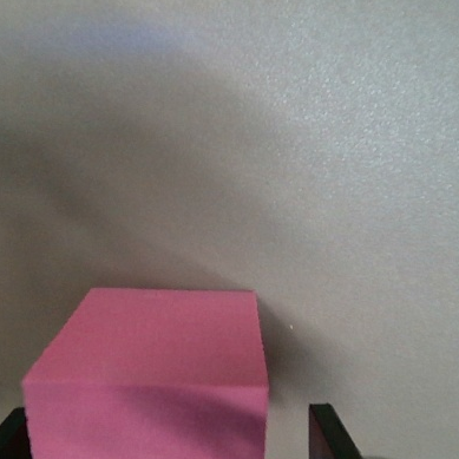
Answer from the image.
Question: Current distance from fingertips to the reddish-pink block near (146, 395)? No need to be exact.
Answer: 7 centimeters.

